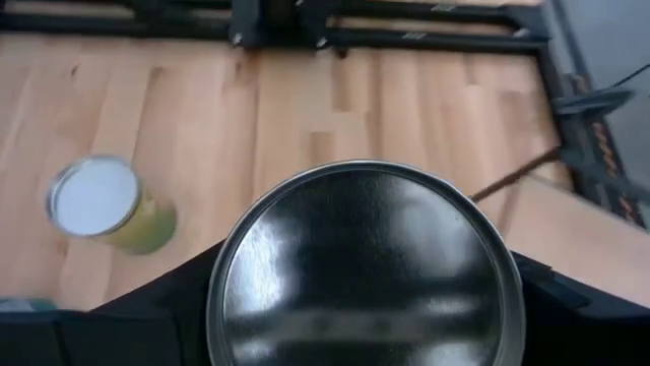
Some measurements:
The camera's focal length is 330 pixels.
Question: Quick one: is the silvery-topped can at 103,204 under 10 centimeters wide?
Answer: Yes.

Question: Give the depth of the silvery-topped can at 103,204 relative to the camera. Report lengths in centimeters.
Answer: 25.5

